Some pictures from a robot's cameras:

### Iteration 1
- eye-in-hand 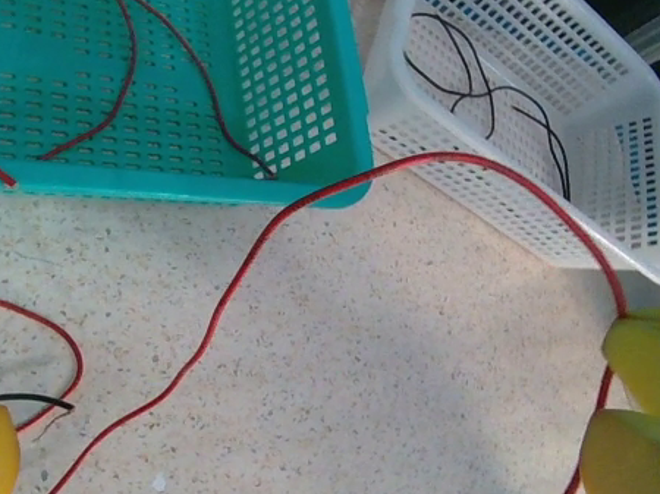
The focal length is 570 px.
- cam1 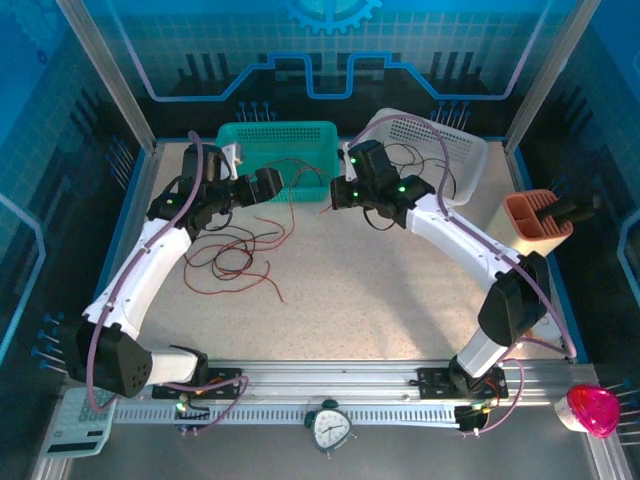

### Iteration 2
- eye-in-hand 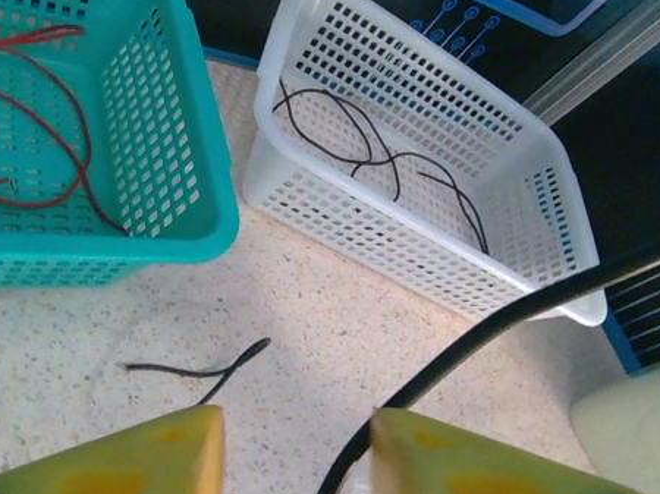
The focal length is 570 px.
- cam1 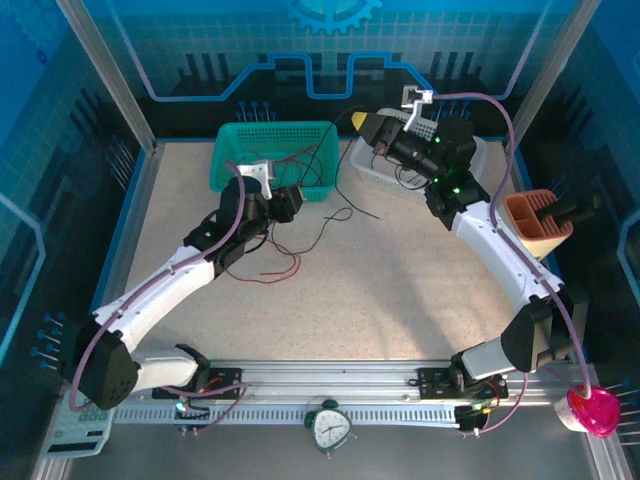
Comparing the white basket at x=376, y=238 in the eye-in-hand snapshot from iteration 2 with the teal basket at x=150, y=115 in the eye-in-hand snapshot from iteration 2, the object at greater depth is the white basket.
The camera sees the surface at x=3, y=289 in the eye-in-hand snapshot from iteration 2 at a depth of 322 millimeters.
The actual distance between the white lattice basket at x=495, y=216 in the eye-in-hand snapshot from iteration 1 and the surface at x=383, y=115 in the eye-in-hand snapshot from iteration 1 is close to 161 millimeters.
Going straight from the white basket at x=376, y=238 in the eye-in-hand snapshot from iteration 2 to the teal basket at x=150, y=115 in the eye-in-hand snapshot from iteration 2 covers 194 millimeters.
